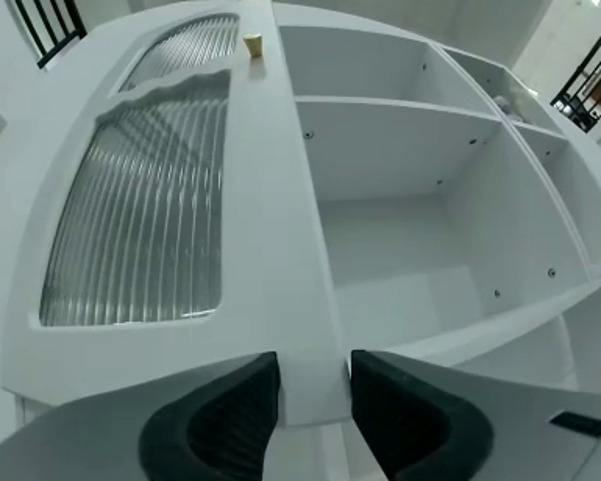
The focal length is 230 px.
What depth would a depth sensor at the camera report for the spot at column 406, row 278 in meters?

Approximately 0.446 m.

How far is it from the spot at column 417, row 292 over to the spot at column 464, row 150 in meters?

Approximately 0.305 m.

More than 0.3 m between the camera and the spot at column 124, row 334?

No.

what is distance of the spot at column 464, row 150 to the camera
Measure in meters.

Approximately 0.394 m.

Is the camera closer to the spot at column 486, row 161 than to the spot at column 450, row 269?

Yes.

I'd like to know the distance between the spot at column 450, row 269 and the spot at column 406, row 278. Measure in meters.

Approximately 0.115 m.

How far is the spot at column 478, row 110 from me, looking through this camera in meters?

Approximately 0.370 m.

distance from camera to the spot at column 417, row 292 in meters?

Approximately 0.435 m.

